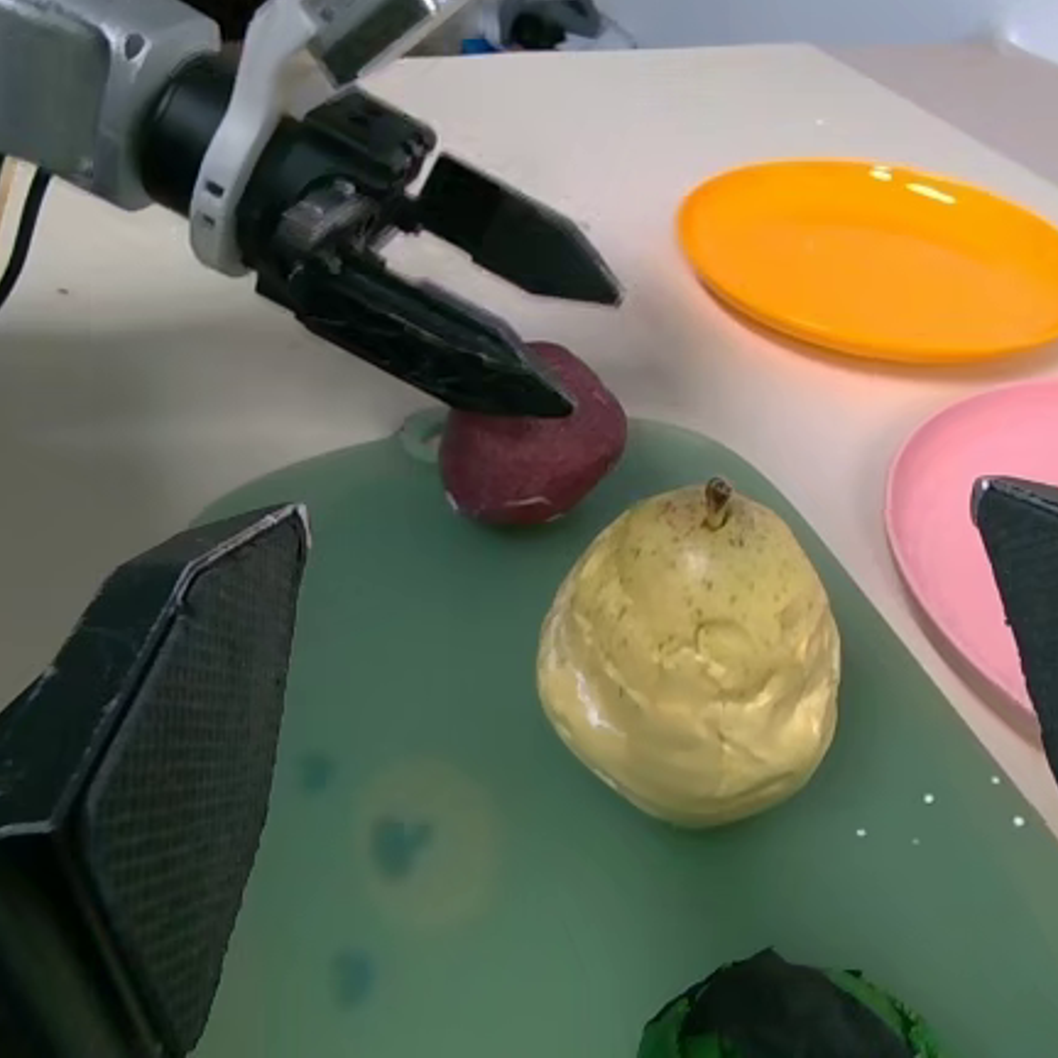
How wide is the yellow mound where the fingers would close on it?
70 mm

